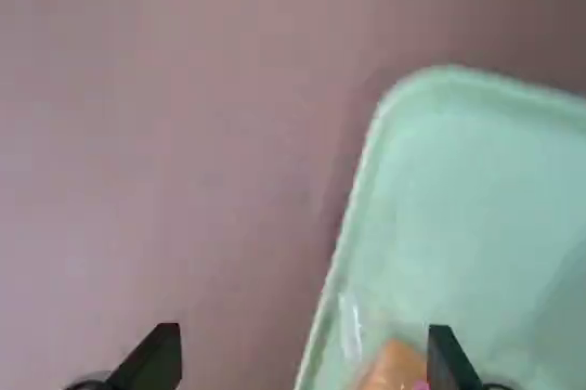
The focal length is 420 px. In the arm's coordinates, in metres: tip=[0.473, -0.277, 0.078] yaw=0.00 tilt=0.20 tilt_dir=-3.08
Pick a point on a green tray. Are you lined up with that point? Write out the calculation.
Green tray: at (508, 218)
Spot straight below the gripper: (344, 267)
Error right in the picture ≈ 0.083 m
Error up in the picture ≈ 0.031 m
Picture right, in the arm's axes = (cos(yaw), sin(yaw)) = (cos(0.00), sin(0.00)) = (1.000, 0.000)
Picture up, in the arm's axes = (-sin(yaw), cos(yaw)) = (0.000, 1.000)
Move = error right * picture right + error up * picture up = 0.083 * (1.000, 0.000) + 0.031 * (0.000, 1.000) = (0.083, 0.031) m
Target = tip + move = (0.473, -0.277) + (0.083, 0.031) = (0.556, -0.246) m
Length of the move = sqrt(0.083^2 + 0.031^2) = 0.089 m
Lined up (within 0.02 m)? 0.089 >= 0.02, so no
